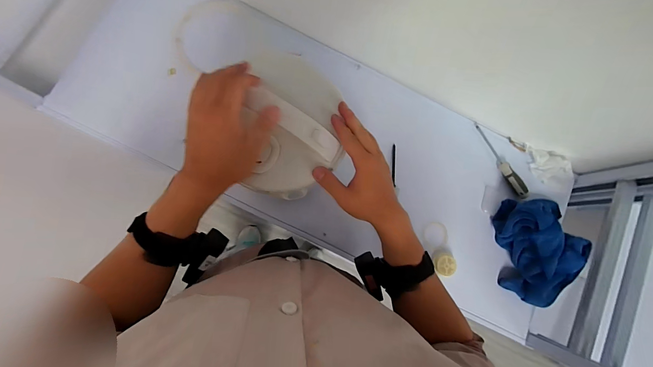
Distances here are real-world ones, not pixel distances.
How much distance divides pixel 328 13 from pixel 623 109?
0.676 metres

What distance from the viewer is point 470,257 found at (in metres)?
0.652

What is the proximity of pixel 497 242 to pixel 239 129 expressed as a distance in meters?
0.591

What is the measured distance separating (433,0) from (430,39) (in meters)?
0.081

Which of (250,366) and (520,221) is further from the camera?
(520,221)

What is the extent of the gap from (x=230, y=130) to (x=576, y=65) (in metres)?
0.722

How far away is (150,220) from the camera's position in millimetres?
339

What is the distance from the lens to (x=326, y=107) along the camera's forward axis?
17.00 inches

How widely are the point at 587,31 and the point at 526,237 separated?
1.403ft

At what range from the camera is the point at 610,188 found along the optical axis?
2.078 feet

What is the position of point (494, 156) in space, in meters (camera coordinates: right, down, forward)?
(0.382, -0.061, 0.674)

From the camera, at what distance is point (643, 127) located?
1.854 feet

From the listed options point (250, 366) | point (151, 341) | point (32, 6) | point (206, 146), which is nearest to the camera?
point (250, 366)

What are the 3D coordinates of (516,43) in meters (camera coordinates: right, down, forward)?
(0.426, -0.312, 0.664)

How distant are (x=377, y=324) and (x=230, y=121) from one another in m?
0.273

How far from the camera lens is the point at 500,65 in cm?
70.3

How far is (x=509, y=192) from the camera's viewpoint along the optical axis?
659 millimetres

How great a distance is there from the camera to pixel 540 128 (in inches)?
28.51

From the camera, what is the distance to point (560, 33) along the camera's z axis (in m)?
0.617

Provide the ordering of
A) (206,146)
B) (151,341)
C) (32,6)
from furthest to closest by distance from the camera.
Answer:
(32,6) → (206,146) → (151,341)

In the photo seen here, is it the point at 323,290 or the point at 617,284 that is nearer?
the point at 323,290

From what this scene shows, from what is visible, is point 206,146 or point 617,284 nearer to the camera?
point 206,146

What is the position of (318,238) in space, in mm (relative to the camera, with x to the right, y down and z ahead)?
(-17, 111, 604)
